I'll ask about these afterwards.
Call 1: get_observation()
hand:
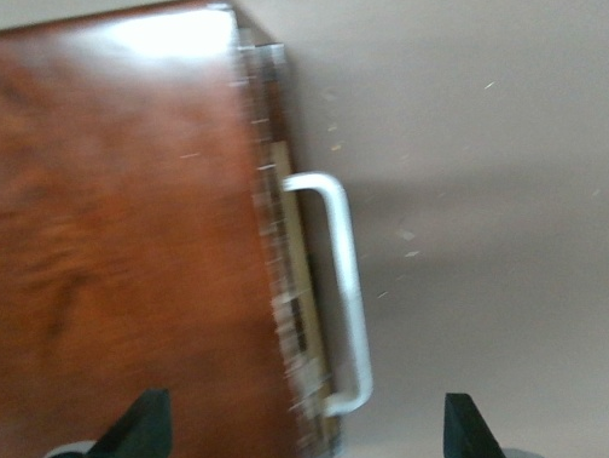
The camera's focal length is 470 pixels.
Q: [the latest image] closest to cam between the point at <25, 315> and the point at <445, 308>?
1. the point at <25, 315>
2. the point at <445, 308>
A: 1.
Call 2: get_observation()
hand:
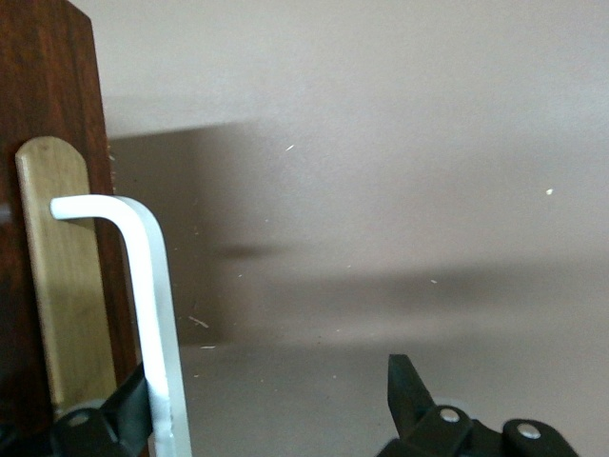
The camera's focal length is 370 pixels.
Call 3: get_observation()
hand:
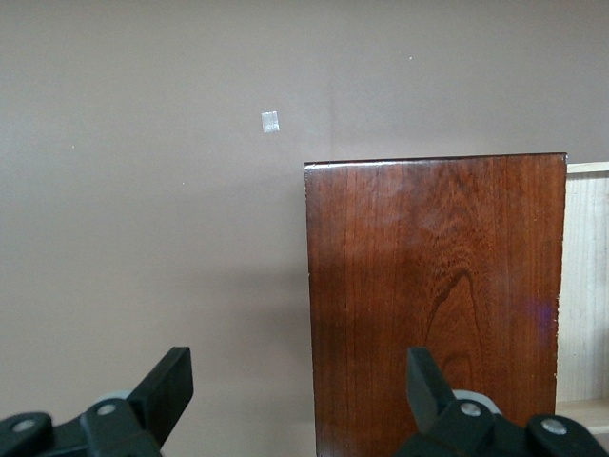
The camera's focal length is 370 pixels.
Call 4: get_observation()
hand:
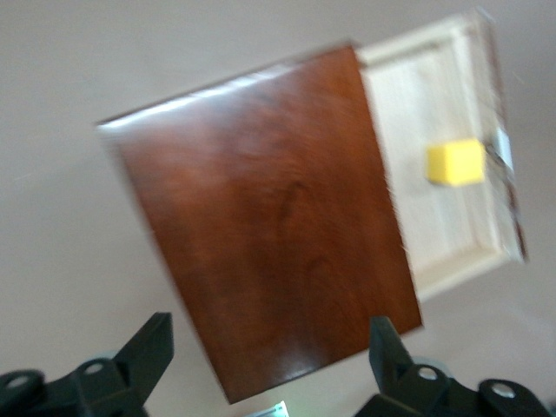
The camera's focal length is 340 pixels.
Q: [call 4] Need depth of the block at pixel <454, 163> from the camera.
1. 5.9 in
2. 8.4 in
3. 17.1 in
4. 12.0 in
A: 3.
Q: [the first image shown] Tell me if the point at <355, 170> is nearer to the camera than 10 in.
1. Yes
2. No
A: 2.
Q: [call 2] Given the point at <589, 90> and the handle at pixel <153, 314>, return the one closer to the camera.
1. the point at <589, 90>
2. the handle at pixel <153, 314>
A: 2.
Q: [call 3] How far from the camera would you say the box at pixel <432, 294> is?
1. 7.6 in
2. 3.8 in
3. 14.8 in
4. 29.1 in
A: 3.
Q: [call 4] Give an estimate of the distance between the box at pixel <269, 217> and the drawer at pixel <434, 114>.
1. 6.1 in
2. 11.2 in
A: 2.
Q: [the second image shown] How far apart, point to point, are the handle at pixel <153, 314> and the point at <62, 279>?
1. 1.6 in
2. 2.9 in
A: 1.
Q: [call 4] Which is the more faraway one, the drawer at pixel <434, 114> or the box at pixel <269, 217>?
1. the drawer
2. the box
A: 1.
